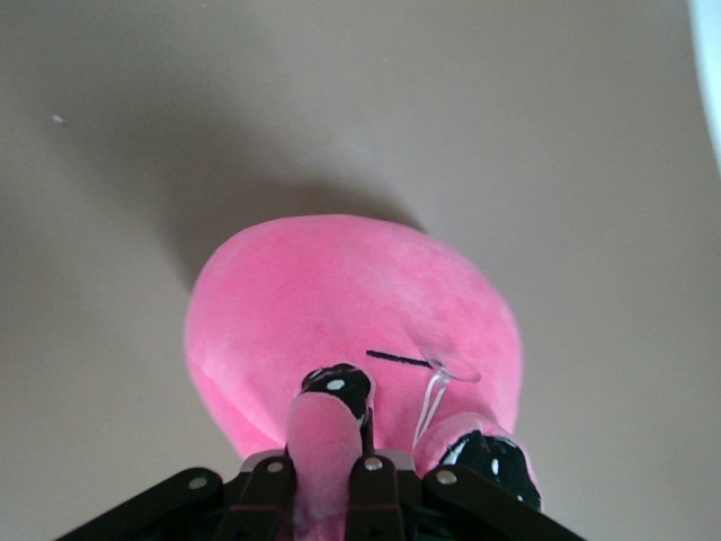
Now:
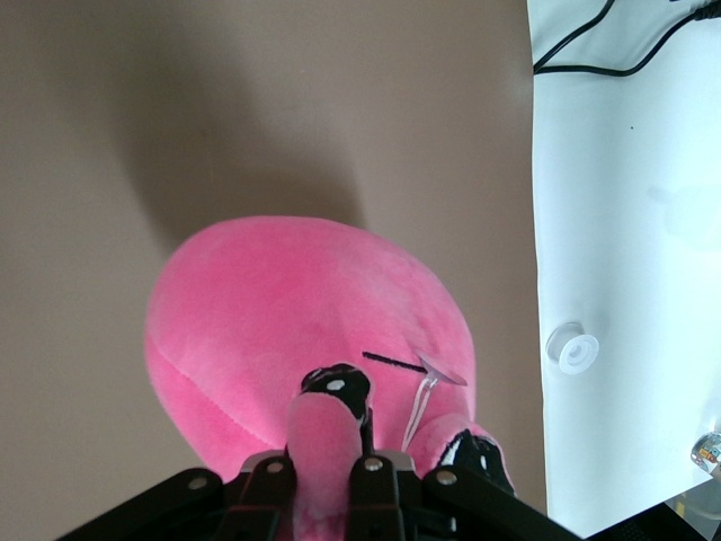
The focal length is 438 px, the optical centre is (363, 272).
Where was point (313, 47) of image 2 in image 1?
[393, 25]
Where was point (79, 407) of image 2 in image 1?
hidden
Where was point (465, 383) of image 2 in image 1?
moved
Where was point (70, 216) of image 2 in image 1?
[180, 301]
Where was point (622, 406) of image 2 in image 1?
out of view
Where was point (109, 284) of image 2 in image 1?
hidden
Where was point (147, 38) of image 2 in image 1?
[209, 81]
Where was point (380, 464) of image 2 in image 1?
on the gripper
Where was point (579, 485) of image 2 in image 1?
out of view
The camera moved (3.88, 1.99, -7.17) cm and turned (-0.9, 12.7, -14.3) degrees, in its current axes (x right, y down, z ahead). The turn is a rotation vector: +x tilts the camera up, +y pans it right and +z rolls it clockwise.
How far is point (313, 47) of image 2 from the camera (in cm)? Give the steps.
Match in image 1: (393, 25)
Lens distortion: small
Without the rotation = (393, 25) rotated by (0.9, -12.7, 14.3) degrees = (358, 21)
Shift in x = 358 - 313 = 45 px
Pixels from centre = 358 - 363 = -5 px
Depth = (focal length * move right - pixels from centre * move ahead) / shift = (438 * 3.88 - (-5) * (-7.17)) / 45 = (1699.44 - 35.85) / 45 = 1663.59 / 45 = 37.0 cm
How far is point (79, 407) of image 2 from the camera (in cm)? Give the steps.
Match in image 1: hidden, so can't triangulate
Depth by eye: about 40.6 cm
